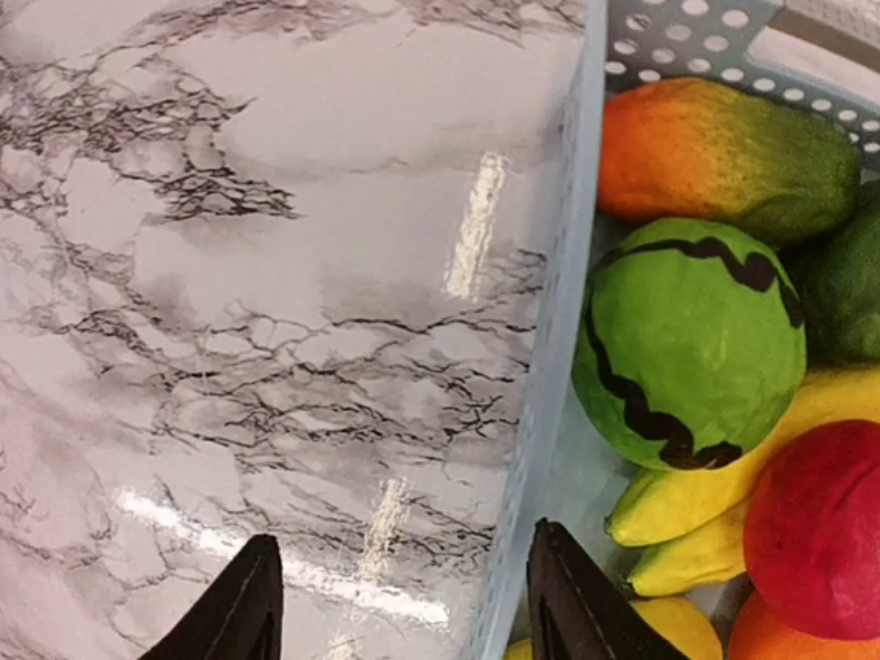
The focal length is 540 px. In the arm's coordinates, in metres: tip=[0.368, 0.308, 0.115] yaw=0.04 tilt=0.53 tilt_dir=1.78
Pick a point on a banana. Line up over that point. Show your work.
Banana: at (707, 555)
Going straight down, the gripper lands at: (425, 441)
Error right in the picture ~ 0.105 m
Error up in the picture ~ -0.042 m
Picture right, in the arm's axes = (cos(yaw), sin(yaw)) = (cos(0.04), sin(0.04)) = (0.999, 0.040)
Picture up, in the arm's axes = (-sin(yaw), cos(yaw)) = (-0.040, 0.999)
Move = error right * picture right + error up * picture up = 0.105 * (0.999, 0.040) + (-0.042) * (-0.040, 0.999) = (0.107, -0.038) m
Goal = tip + move = (0.368, 0.308) + (0.107, -0.038) = (0.475, 0.270) m
Length of the move = sqrt(0.107**2 + (-0.038)**2) = 0.114 m
Lined up before the move (within 0.02 m)? 0.114 >= 0.02, so no
